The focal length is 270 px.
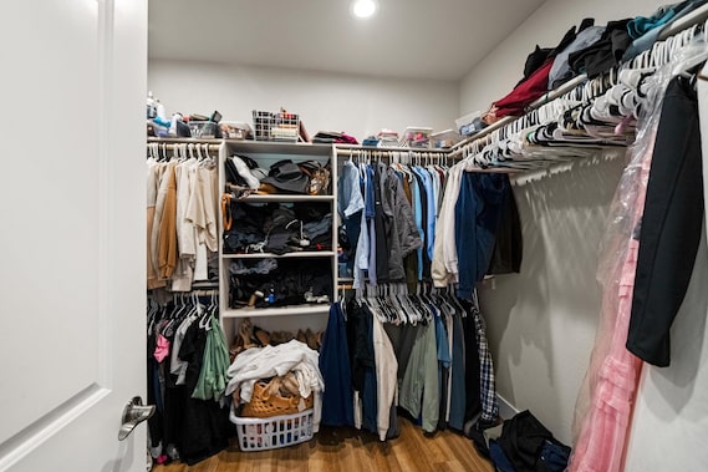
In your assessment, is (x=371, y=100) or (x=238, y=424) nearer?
(x=238, y=424)

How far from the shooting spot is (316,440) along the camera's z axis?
1.74 metres

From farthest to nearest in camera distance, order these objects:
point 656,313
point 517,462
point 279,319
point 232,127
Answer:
point 279,319
point 232,127
point 517,462
point 656,313

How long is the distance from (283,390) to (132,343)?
117 cm

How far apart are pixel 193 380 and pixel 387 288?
4.42ft

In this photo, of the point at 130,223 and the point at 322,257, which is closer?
the point at 130,223

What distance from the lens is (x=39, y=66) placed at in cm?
46

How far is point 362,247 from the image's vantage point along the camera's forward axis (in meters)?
1.77

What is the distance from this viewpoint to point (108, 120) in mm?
604

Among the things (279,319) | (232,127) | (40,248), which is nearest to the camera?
(40,248)

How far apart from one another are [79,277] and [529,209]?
2.05 m

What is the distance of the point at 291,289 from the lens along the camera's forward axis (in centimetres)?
192

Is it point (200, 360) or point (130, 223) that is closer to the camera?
point (130, 223)

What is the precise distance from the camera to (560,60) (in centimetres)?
121

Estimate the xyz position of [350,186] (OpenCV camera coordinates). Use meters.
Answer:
(-0.03, -0.34, 1.86)

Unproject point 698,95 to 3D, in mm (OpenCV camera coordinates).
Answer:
(734, -300, 608)

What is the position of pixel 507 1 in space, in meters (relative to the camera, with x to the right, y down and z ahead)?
(0.88, -1.36, 1.62)

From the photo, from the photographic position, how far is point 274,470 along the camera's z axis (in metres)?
1.52

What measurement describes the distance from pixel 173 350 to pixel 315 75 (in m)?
2.21

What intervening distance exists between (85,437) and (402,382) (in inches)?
69.8

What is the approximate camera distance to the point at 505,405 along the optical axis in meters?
1.91

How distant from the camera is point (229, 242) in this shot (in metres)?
1.77

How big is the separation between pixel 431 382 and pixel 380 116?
2.08m
